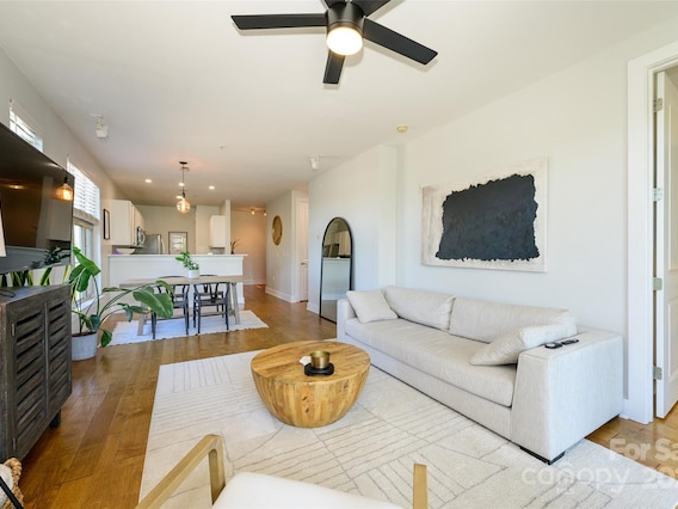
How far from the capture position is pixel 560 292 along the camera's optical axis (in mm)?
2651

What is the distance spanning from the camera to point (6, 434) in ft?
5.05

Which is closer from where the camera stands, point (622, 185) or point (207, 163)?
point (622, 185)

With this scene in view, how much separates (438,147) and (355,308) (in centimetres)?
216

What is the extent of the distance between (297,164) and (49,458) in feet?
14.9

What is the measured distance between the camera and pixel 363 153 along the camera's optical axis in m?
4.86

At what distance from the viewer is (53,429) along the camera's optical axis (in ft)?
7.37

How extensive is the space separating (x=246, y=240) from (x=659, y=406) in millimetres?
10740

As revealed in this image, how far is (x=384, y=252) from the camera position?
179 inches

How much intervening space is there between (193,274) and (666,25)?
18.5 feet

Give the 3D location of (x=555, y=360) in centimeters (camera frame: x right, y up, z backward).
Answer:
(121, -59, -177)

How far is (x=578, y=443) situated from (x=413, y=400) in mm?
1065

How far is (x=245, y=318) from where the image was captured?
19.0 ft

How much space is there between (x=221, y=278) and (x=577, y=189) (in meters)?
4.69

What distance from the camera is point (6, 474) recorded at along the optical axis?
140 cm

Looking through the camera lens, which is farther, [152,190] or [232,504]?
[152,190]

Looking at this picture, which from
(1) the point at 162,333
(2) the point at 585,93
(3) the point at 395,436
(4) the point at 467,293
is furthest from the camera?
(1) the point at 162,333

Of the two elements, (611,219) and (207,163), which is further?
(207,163)

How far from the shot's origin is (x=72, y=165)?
4.11 m

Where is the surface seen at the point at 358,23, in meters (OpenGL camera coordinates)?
(0.10, 1.13, -1.59)

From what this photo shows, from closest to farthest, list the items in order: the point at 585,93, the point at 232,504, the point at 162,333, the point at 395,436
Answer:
the point at 232,504, the point at 395,436, the point at 585,93, the point at 162,333

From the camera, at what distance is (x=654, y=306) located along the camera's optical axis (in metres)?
2.15

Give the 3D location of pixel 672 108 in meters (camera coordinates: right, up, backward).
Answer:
(2.45, 1.07, -2.29)
